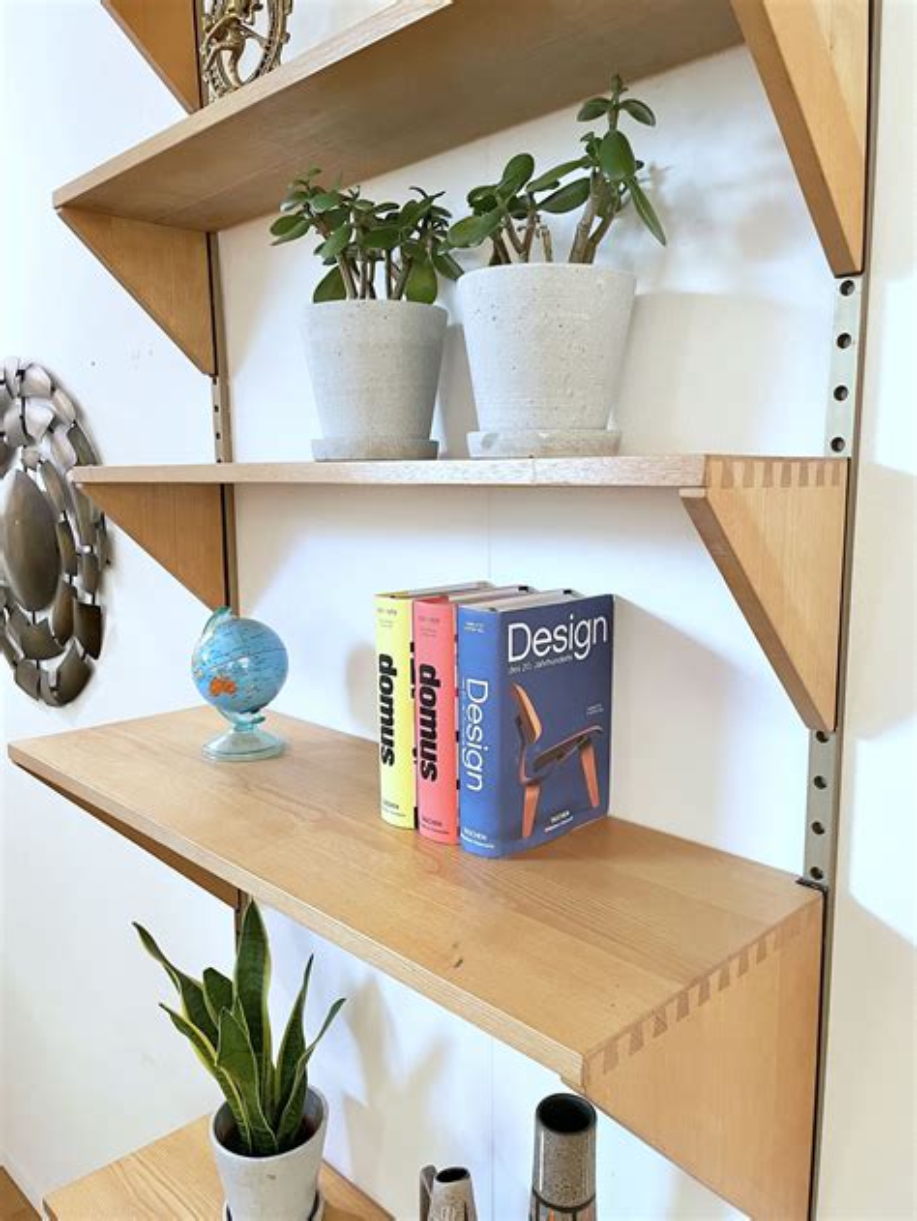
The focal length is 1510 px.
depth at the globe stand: 150.2 centimetres
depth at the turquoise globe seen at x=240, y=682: 147.0 centimetres
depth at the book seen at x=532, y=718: 118.2 centimetres
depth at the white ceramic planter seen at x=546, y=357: 111.5 centimetres
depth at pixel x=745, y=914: 110.3 centimetres
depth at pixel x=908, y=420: 107.0 centimetres
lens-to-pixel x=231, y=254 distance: 162.0 centimetres
